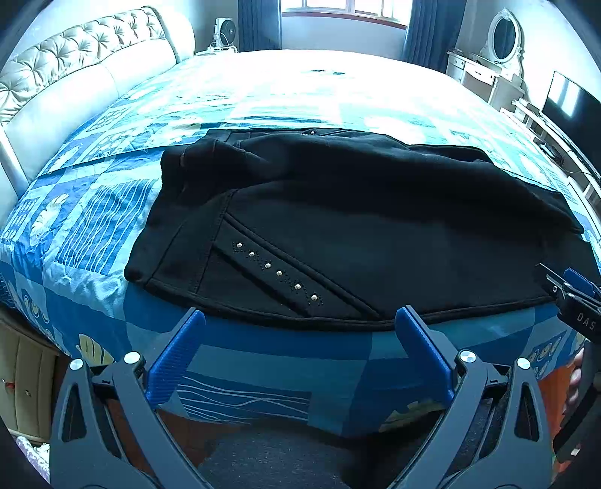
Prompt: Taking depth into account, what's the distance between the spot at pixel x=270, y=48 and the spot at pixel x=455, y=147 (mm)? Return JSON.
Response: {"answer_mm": 2930}

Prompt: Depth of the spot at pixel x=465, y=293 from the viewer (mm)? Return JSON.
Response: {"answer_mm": 172}

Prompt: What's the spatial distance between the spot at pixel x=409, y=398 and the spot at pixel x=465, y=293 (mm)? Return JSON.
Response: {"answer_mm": 117}

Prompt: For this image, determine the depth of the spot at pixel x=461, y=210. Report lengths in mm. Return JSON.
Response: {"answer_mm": 233}

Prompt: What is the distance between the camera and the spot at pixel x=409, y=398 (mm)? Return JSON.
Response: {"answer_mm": 173}

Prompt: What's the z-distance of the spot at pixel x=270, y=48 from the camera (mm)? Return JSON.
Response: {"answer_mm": 2078}

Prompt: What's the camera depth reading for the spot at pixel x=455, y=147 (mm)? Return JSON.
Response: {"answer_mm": 290}

